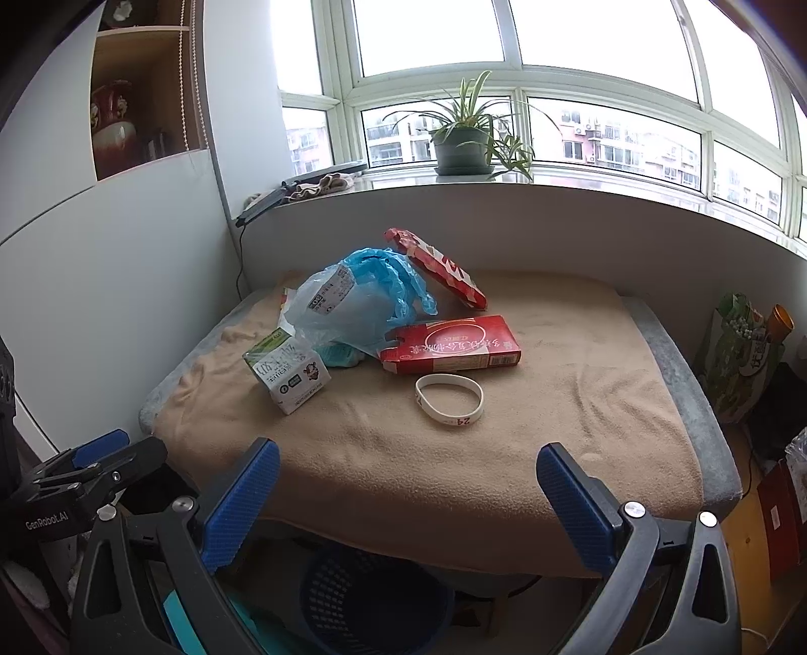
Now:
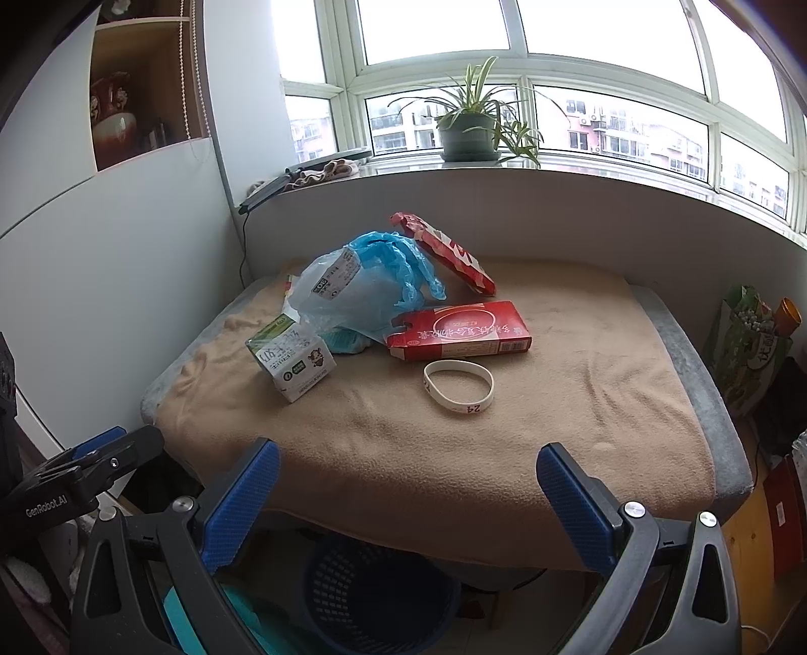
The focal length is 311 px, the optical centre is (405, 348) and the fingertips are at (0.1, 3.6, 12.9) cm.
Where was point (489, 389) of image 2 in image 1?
[478, 402]
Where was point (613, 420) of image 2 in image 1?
[600, 431]
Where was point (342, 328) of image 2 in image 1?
[337, 343]
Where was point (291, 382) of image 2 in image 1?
[287, 394]
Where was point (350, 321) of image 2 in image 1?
[345, 335]
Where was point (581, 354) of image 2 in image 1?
[570, 367]
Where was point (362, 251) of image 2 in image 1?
[356, 267]
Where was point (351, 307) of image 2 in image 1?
[346, 322]
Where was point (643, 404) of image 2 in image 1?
[631, 415]
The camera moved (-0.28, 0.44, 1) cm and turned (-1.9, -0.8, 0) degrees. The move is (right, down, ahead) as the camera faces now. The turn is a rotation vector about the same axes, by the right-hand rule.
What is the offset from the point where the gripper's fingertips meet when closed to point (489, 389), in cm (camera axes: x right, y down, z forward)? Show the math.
Match in image 1: (478, 402)
Lens distortion: small
Without the rotation = (478, 402) rotated by (1.9, 0.8, 0) degrees = (482, 392)
Shift in x = 482 - 489 = -7 px, too small to triangulate
Depth: about 28.8 cm
Right of the camera: about 8.0 cm
Down from the camera: about 3.9 cm
Offset = (right, down, depth) - fingertips = (8.0, 3.9, 28.8) - (0.1, 3.6, 12.9) = (7.9, 0.3, 15.9) cm
Between the fingers? no
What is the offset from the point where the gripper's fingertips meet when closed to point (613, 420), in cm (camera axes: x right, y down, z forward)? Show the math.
Match in image 1: (600, 431)
Lens distortion: too large to triangulate
Depth: about 23.3 cm
Right of the camera: about 19.0 cm
Down from the camera: about 6.6 cm
Offset = (right, down, depth) - fingertips = (19.0, 6.6, 23.3) - (0.1, 3.6, 12.9) = (18.9, 3.0, 10.4) cm
Between the fingers? no
